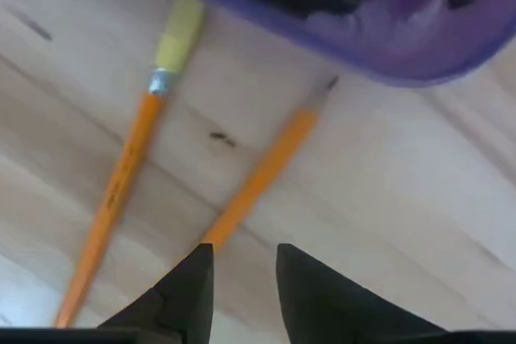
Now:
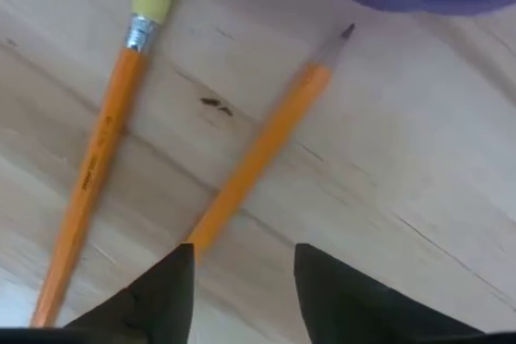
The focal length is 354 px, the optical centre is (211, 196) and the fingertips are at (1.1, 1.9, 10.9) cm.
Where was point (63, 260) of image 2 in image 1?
[88, 267]
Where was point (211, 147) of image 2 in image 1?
[217, 173]
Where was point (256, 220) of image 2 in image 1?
[254, 235]
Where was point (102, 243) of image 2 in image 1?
[119, 253]
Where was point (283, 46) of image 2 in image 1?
[279, 92]
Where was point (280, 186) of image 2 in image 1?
[275, 207]
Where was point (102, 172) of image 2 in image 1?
[125, 193]
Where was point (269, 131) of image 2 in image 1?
[266, 160]
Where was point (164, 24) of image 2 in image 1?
[180, 74]
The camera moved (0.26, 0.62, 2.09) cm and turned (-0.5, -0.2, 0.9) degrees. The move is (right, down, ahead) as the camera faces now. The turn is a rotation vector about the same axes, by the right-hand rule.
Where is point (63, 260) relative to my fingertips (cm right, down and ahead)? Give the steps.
Match in image 1: (88, 267)
Lens distortion: small
With the camera's turn undone = (88, 267) rotated by (0.5, 0.2, -0.9) degrees = (91, 266)
Parallax in x = 91 - 63 = 28 px
Pixels from centre = 91 - 211 = -120 px
Depth = (focal length * move right - pixels from centre * move ahead) / parallax = (354 * 0.26 - (-120) * 2.09) / 28 = (92.04 - (-250.8)) / 28 = 342.84 / 28 = 12.2 cm
Right of the camera = (x - centre x) * depth / focal length = (63 - 211) * 12.2 / 354 = -5.1 cm
Down from the camera = (y - centre y) * depth / focal length = (260 - 196) * 12.2 / 354 = 2.2 cm
Offset = (right, down, depth) - fingertips = (-5.1, 2.2, 12.2) - (1.1, 1.9, 10.9) = (-6.2, 0.3, 1.3) cm
Is that point where the fingertips would close? no
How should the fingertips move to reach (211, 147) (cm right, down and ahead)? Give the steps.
Match in image 1: (217, 173)
Lens distortion: small
With the camera's turn undone = (217, 173) rotated by (0.5, 0.2, -0.9) degrees = (218, 170)
Parallax in y = 170 - 147 = 23 px
Pixels from centre = 170 - 196 = -26 px
Depth = (focal length * move down - pixels from centre * move ahead) / parallax = (354 * 0.62 - (-26) * 2.09) / 23 = (219.48 - (-54.34)) / 23 = 273.82 / 23 = 11.9 cm
Right of the camera = (x - centre x) * depth / focal length = (211 - 211) * 11.9 / 354 = 0.0 cm
Down from the camera = (y - centre y) * depth / focal length = (147 - 196) * 11.9 / 354 = -1.6 cm
Offset = (right, down, depth) - fingertips = (0.0, -1.6, 11.9) - (1.1, 1.9, 10.9) = (-1.1, -3.5, 1.0) cm
Is that point where the fingertips would close? no
